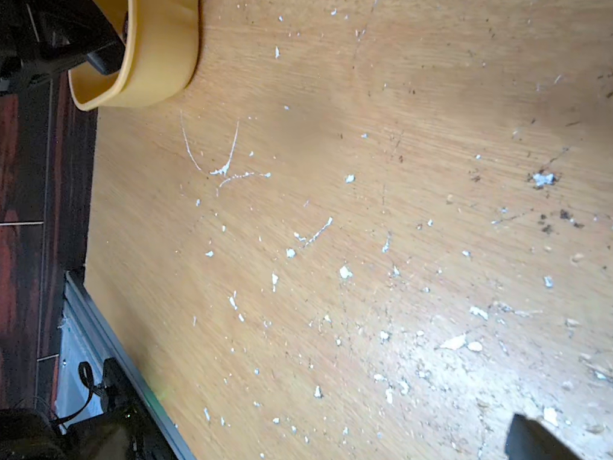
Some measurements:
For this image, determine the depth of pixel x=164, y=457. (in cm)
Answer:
41.0
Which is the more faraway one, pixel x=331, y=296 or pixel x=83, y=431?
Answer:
pixel x=83, y=431
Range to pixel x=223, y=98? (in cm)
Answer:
32.9
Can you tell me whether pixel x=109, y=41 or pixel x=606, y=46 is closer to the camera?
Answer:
pixel x=606, y=46
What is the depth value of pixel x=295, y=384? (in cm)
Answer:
28.3
